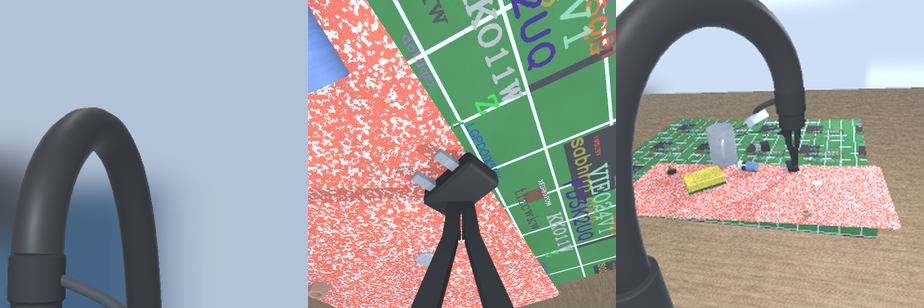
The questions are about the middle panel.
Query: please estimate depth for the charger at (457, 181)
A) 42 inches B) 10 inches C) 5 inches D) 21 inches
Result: C
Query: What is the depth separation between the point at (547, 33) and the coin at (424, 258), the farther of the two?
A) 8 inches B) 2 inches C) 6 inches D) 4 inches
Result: D
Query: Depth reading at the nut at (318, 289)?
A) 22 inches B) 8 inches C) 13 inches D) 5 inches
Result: B
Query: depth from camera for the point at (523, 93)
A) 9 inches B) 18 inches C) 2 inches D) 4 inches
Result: D
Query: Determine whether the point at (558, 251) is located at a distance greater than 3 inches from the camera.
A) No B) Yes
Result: B
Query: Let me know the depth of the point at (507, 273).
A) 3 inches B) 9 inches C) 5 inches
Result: B
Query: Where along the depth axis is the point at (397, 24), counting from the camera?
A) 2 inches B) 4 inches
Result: B
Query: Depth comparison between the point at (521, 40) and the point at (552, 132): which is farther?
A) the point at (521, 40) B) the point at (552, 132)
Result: B
